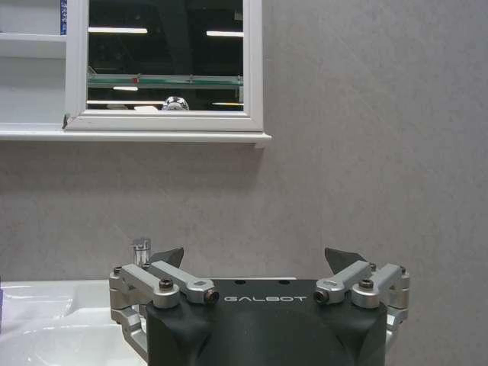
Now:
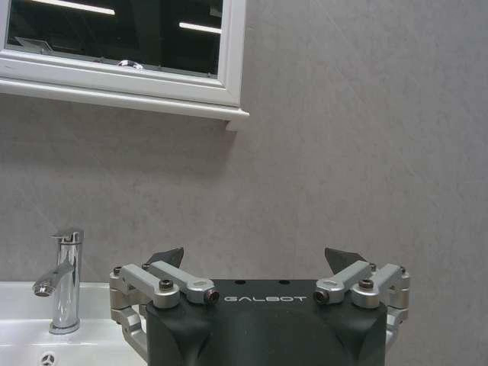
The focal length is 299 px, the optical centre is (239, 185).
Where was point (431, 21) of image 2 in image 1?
[437, 26]
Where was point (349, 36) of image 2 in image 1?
[358, 53]
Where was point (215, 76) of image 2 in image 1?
[241, 107]
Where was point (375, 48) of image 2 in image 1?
[383, 60]
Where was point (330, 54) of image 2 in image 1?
[341, 71]
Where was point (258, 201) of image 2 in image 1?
[286, 205]
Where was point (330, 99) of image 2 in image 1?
[344, 111]
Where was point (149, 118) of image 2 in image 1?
[192, 145]
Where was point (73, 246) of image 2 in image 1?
[144, 251]
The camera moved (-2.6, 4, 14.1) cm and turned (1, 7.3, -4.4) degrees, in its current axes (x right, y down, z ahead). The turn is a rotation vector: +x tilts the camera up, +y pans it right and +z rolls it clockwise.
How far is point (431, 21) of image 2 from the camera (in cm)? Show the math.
In image 1: (437, 26)
Lens distortion: small
Without the rotation = (437, 26) rotated by (-1, -7.3, 4.4) degrees = (395, 57)
Disparity in x = 395 - 431 = -36 px
Pixels from centre = 395 - 239 = 156 px
Depth = (focal length * move right - pixels from centre * move ahead) / disparity = (299 * (-2.6) - 156 * 14.1) / (-36) = (-777.4 - 2199.6) / (-36) = -2977 / (-36) = 82.7 cm
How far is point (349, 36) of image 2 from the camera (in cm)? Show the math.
In image 1: (358, 53)
Lens distortion: small
Without the rotation = (358, 53) rotated by (-1, -7.3, 4.4) degrees = (324, 72)
Disparity in y = 72 - 36 = 36 px
Pixels from centre = 72 - 185 = -113 px
Depth = (focal length * move down - pixels from centre * move ahead) / disparity = (299 * 4 - (-113) * 14.1) / 36 = (1196 - (-1593.3)) / 36 = 2789.3 / 36 = 77.5 cm
